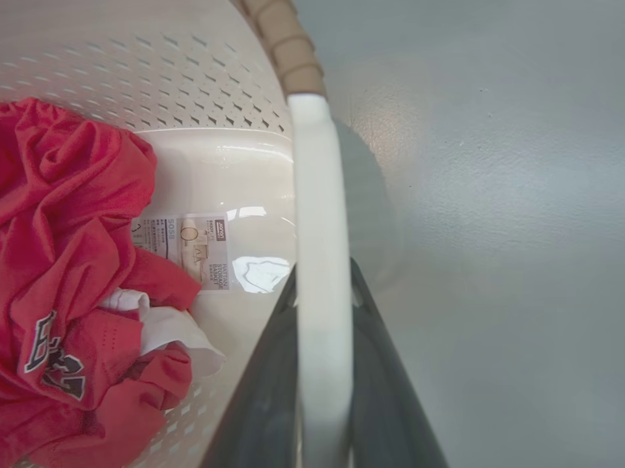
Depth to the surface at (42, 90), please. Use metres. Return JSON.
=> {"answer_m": 0.178}
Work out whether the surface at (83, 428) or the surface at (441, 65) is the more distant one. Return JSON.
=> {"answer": "surface at (441, 65)"}
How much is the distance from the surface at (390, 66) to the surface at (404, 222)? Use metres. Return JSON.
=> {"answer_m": 0.101}
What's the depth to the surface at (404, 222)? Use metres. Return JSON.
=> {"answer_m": 0.210}
